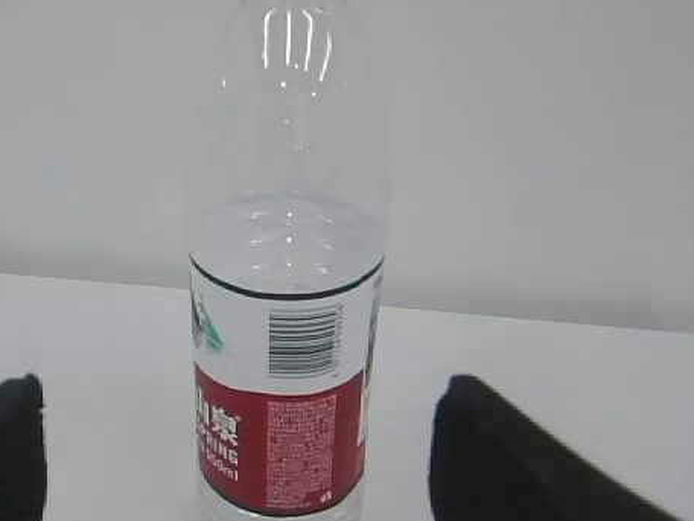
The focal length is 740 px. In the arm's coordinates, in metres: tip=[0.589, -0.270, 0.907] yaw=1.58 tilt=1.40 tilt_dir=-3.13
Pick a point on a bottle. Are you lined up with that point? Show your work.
Bottle: pixel (286, 352)
Where the gripper would land, going straight down: below the image
Gap right in the image ≈ 0.018 m
Gap up in the image ≈ 0.082 m
Image right, in the arm's axes = (cos(yaw), sin(yaw)) = (cos(1.58), sin(1.58)) = (-0.009, 1.000)
Image up, in the arm's axes = (-sin(yaw), cos(yaw)) = (-1.000, -0.009)
Move = gap right × image right + gap up × image up = 0.018 × (-0.009, 1.000) + 0.082 × (-1.000, -0.009) = (-0.082, 0.017) m
Target = tip + move = (0.589, -0.270) + (-0.082, 0.017) = (0.507, -0.253) m
Length of the move = √((-0.082)² + 0.017²) = 0.084 m
Lined up (within 0.02 m)? 0.084 ≥ 0.02, so no
